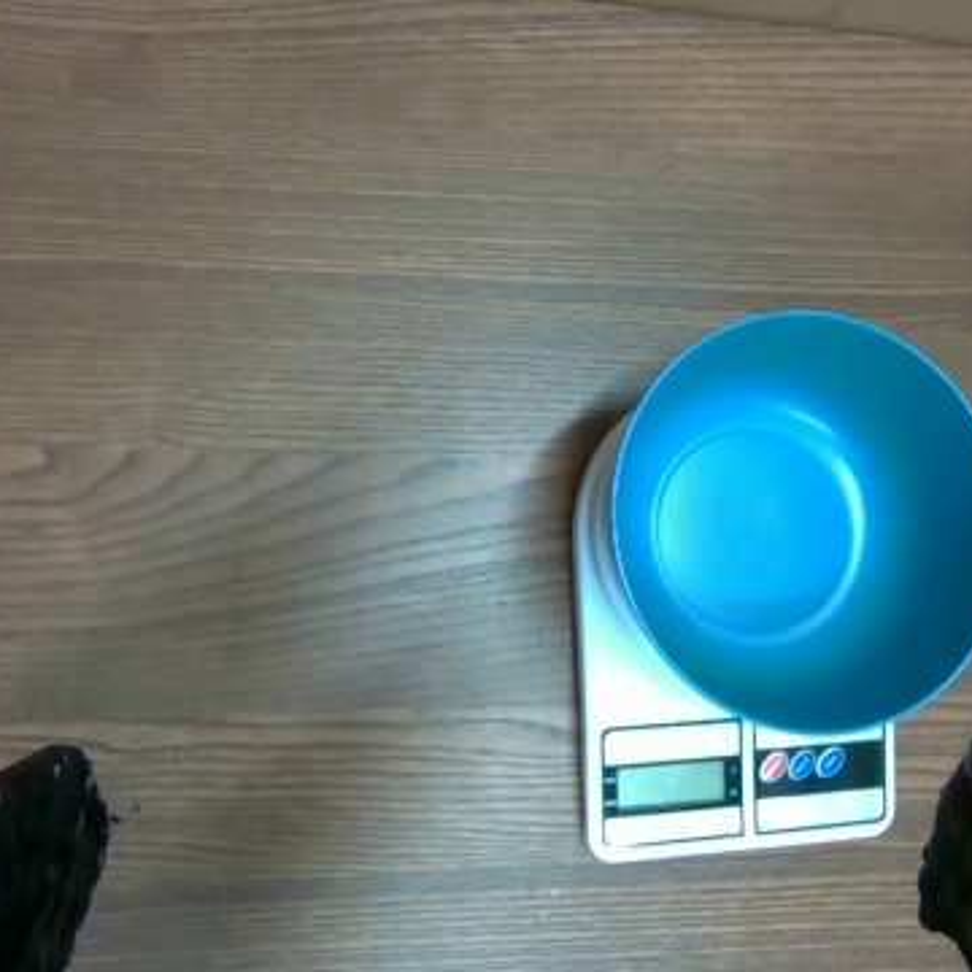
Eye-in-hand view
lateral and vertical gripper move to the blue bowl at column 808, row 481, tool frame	130 mm right, then 107 mm down
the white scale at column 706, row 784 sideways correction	81 mm right
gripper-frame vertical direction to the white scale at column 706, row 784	down
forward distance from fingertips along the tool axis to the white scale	233 mm
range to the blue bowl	413 mm
